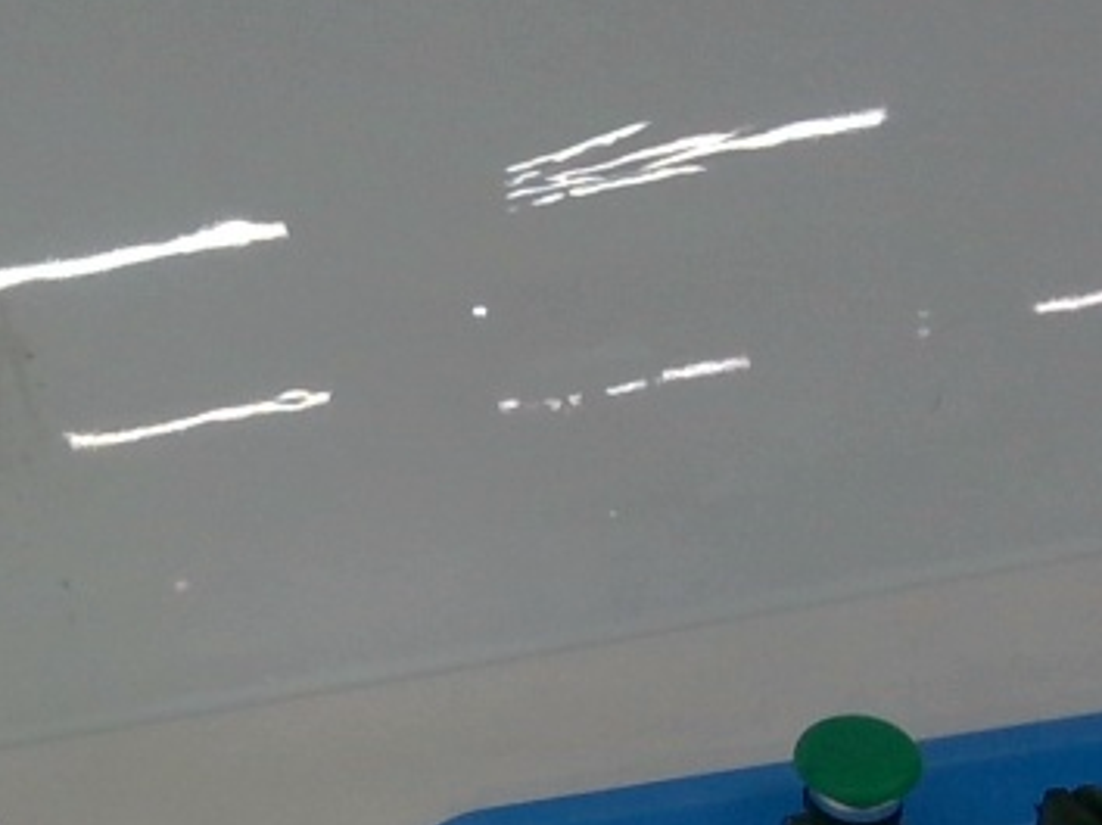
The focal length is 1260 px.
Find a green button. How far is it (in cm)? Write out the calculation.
Pixel: (854, 758)
Edges: (795, 762), (919, 762)
Span in the image = 919 - 795 = 124 px
True span ≈ 3.8 cm
Depth = focal length * true span / span in the image = 1260 * 3.8 / 124 = 38.6 cm
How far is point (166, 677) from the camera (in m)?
0.605
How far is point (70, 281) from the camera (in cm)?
56.7
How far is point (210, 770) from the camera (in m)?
0.560
